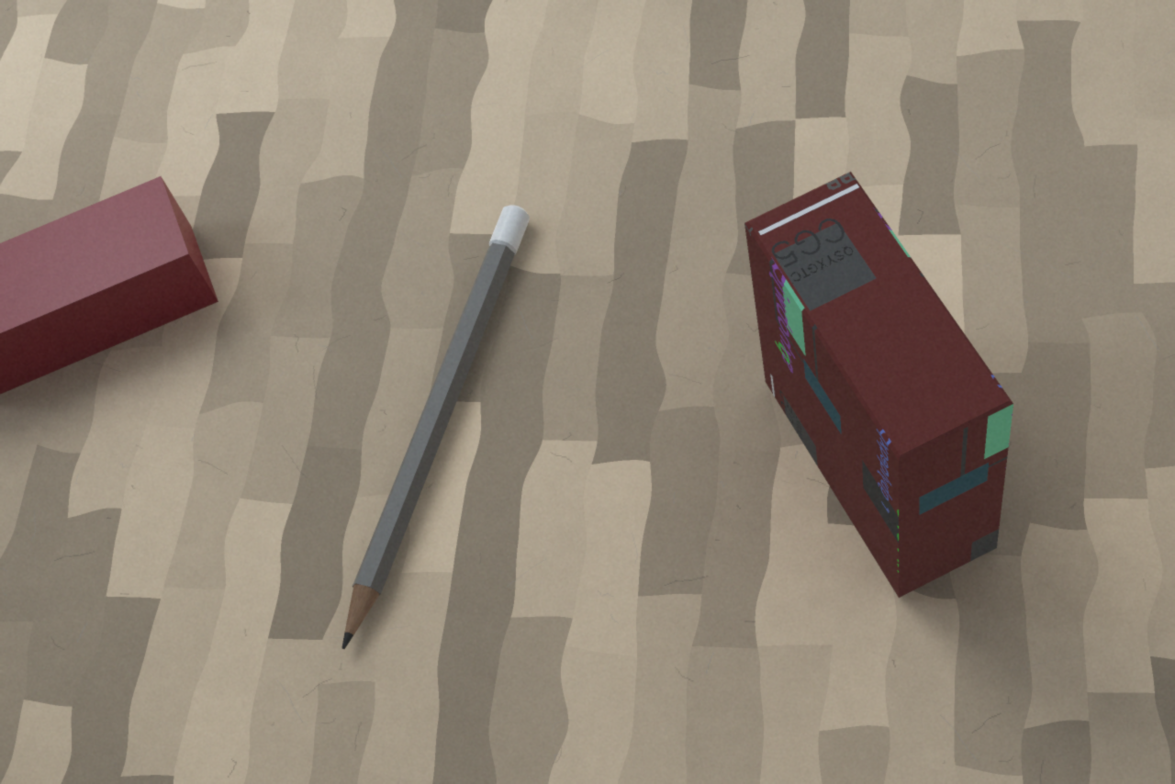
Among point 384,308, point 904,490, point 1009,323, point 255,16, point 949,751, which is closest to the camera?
point 904,490

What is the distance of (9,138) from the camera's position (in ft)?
1.913

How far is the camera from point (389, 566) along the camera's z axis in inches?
19.09

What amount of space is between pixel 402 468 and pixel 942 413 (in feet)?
0.528

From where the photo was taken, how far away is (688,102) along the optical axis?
550mm

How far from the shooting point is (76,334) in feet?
1.730

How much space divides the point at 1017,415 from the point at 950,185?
76mm

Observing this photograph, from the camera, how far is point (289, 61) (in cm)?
58.1

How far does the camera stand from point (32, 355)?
527 mm

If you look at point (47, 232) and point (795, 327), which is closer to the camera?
point (795, 327)

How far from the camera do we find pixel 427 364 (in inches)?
20.43

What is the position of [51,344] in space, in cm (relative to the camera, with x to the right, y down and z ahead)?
(-15.5, -1.4, 52.7)

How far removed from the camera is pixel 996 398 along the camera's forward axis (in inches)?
15.69

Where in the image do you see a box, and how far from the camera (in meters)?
(879, 383), 0.405 meters

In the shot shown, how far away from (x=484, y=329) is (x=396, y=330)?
2.8 cm

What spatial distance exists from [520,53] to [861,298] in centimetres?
19.3

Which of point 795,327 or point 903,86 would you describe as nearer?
point 795,327

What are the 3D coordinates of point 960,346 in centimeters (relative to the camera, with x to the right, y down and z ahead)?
(8.3, -1.0, 40.6)
